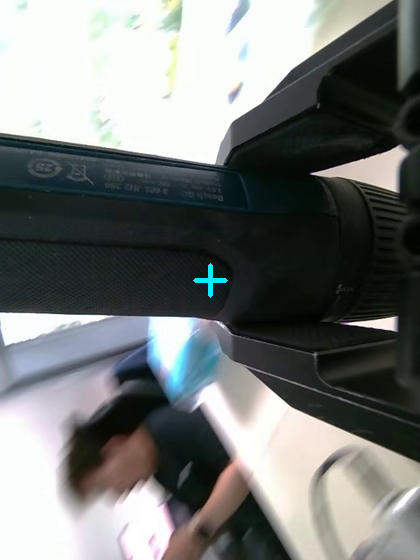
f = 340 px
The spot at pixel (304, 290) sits 0.077 m from the camera.
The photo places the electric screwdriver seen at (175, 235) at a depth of 0.065 m.
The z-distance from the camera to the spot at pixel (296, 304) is 0.078 m.
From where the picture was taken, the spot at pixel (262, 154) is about 0.073 m away.
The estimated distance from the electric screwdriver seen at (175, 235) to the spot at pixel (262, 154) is 0.027 m.
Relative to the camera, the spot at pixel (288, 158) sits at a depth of 0.075 m.
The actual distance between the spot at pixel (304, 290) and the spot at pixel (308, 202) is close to 0.019 m.
